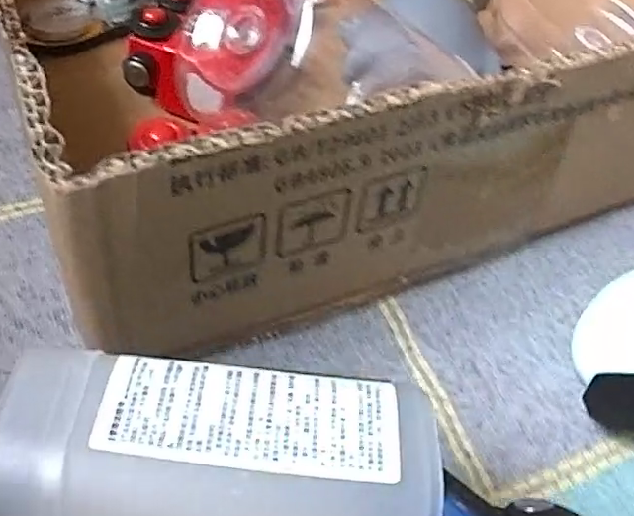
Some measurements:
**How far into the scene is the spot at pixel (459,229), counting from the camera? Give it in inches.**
9.0 inches

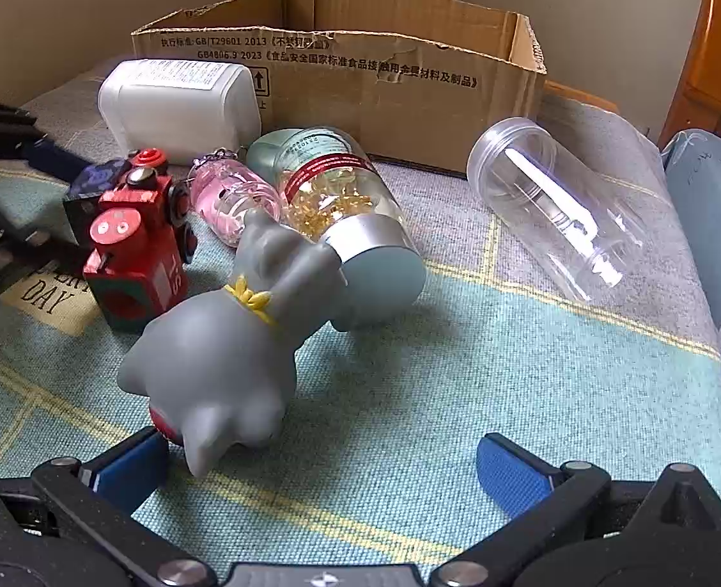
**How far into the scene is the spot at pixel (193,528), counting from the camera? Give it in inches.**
4.9 inches

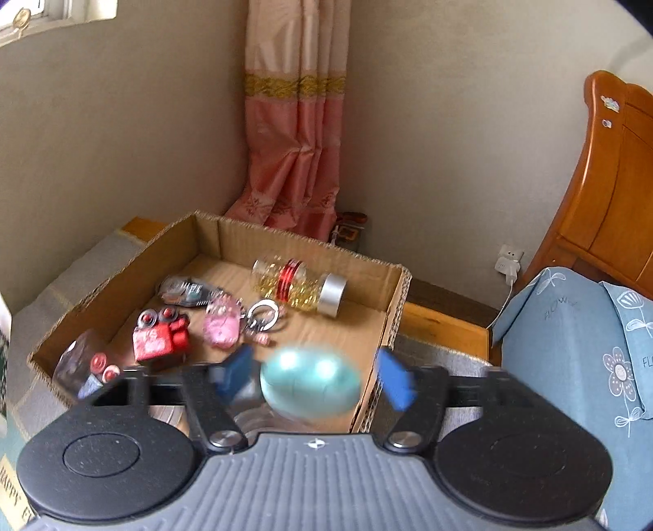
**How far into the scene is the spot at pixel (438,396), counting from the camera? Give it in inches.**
2.9 inches

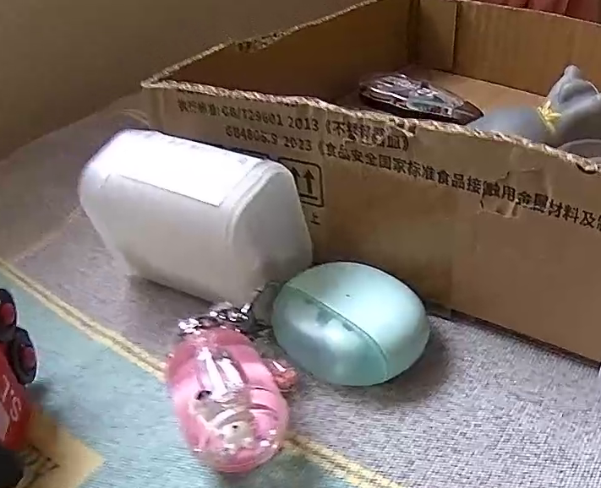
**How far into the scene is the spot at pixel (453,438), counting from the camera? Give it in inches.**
7.7 inches

